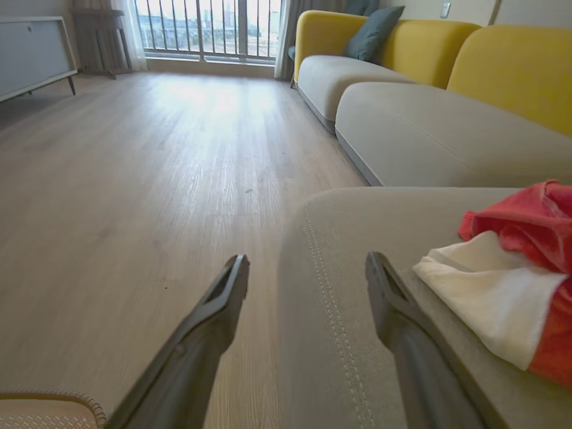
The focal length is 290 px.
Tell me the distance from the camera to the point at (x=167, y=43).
About 10.1 ft.
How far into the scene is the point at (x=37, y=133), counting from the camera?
About 5.0 ft.
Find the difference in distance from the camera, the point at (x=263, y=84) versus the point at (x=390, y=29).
About 2.7 ft.
